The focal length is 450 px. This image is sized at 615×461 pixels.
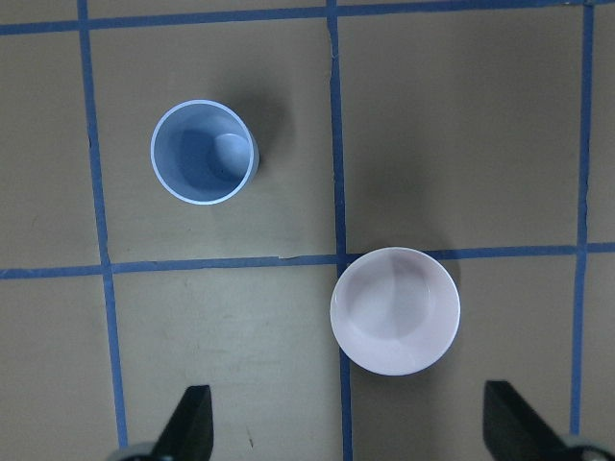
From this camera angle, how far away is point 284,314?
38.0cm

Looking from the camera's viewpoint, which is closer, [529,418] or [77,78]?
[529,418]

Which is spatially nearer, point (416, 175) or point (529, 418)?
point (529, 418)

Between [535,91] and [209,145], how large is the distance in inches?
10.43

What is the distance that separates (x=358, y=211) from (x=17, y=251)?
28.9cm

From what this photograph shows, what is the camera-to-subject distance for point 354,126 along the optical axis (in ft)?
1.18

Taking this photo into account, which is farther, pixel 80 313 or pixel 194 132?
pixel 80 313

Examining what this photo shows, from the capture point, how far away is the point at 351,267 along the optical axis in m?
0.37

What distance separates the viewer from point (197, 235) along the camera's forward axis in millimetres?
373

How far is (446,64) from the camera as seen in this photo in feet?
1.15

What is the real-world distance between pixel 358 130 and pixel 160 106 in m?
0.16

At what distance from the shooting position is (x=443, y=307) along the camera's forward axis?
0.37 metres

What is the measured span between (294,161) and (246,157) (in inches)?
1.57

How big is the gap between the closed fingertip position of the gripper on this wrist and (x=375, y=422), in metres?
0.25

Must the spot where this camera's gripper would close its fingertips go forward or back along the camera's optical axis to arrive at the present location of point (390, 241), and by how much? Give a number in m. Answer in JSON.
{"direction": "forward", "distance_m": 0.211}

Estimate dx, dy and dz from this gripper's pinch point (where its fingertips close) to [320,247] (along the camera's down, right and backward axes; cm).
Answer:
(-4.5, -0.4, -21.3)

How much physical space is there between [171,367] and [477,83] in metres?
0.34

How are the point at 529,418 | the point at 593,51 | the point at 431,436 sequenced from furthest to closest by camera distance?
the point at 431,436 > the point at 593,51 > the point at 529,418

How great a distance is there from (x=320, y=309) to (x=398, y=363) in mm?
81

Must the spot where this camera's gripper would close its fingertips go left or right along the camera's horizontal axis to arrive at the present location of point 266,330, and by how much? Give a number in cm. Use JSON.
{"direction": "left", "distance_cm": 5.0}

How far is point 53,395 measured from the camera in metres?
0.38

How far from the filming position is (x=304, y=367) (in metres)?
0.38

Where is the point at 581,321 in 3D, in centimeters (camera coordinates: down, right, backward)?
(7.4, 22.5, -36.9)

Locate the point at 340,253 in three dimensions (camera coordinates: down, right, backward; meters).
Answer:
(0.017, 0.026, -0.374)

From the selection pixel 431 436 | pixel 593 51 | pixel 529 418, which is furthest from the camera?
pixel 431 436

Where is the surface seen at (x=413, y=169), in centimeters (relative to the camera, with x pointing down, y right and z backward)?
(-5.1, 8.4, -36.2)

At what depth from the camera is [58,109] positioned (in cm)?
36.7
